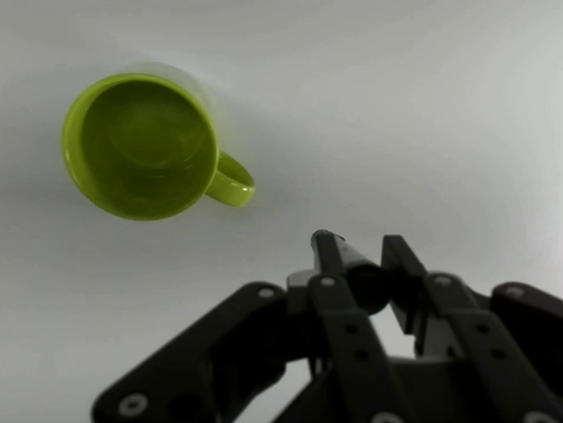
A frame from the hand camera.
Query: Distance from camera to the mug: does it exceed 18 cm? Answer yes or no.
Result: Yes
